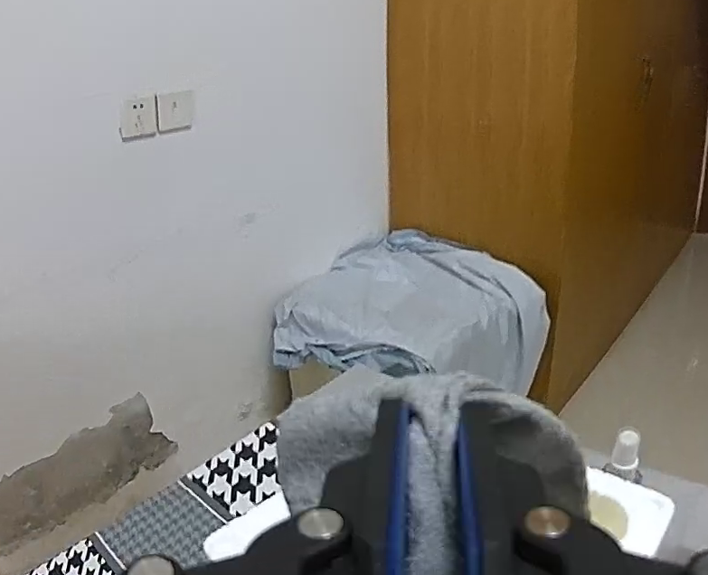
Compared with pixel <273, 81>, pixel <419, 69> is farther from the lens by 21 cm.
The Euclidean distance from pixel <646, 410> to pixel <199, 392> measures 144 cm.
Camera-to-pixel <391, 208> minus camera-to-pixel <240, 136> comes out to 47 cm.
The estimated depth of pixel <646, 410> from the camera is 168 cm.
